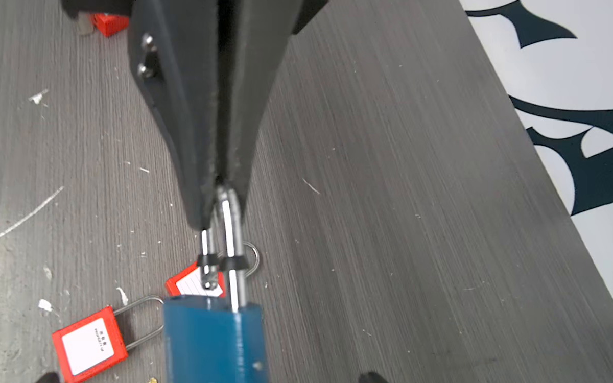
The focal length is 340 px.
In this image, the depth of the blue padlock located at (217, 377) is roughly 0.098 metres.
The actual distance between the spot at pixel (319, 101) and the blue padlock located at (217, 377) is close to 0.371 metres.
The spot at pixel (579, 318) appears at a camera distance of 0.460 metres.
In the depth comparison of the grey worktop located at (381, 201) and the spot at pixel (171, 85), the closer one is the spot at pixel (171, 85).
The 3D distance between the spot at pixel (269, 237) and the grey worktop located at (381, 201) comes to 0.140 metres.
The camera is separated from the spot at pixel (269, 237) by 0.337 metres.
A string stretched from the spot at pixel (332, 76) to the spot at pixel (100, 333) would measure 0.379 metres.
